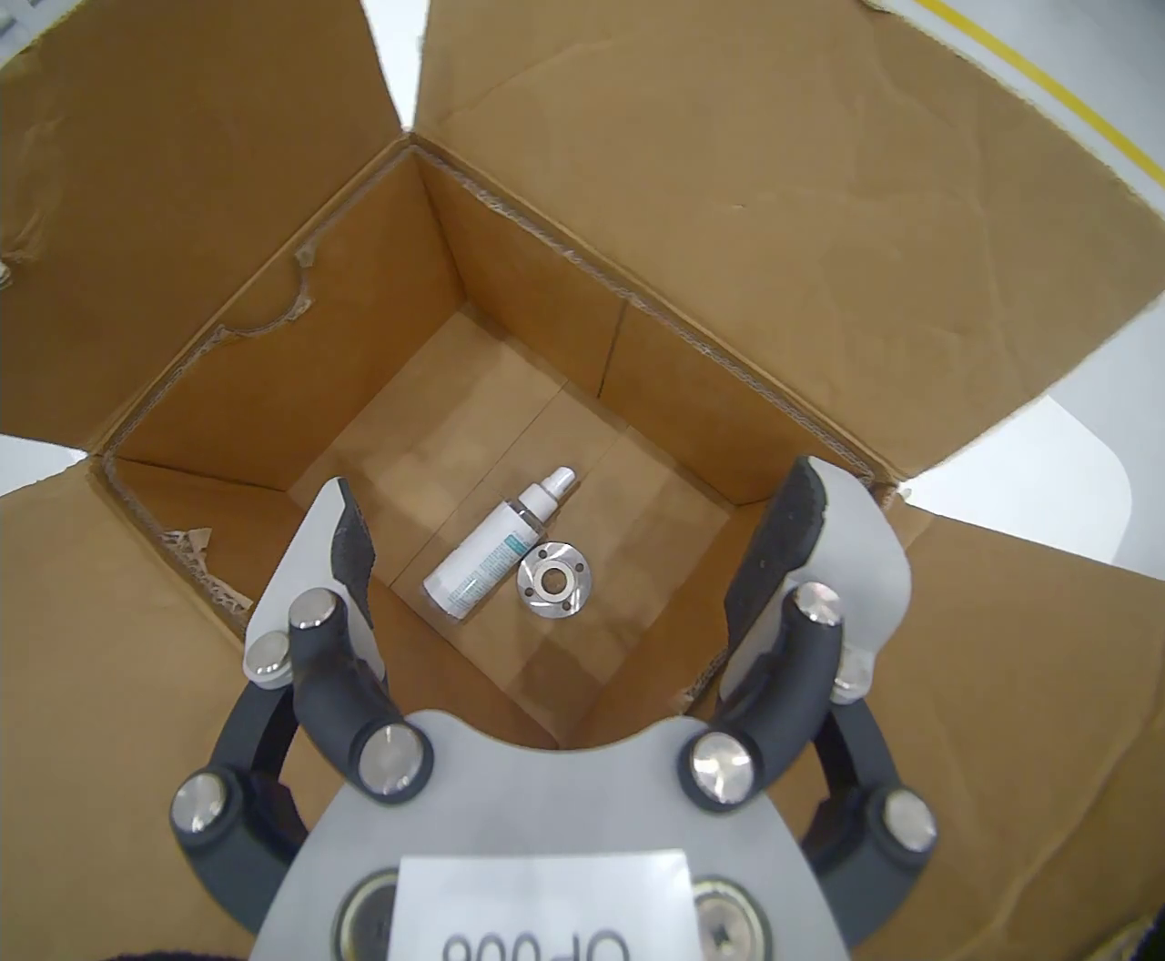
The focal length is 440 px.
**Question:** The round metal flange at (552, 575) — how wide is it in reality in centimetres? Use a full sentence.
**Answer:** Width-wise, the round metal flange at (552, 575) comes in at 5.4 centimetres.

**Question:** What is the distance between the camera and the round metal flange at (552, 575) in centimetres? Use a full sentence.
**Answer:** Along the camera's viewing axis, the round metal flange at (552, 575) is 32.6 centimetres out.

**Question:** Report the point-to-point distance between the round metal flange at (552, 575) and the box at (673, 251). Give it in centimetres. Use a full sentence.
**Answer:** The direct distance between the round metal flange at (552, 575) and the box at (673, 251) works out to 23.1 centimetres.

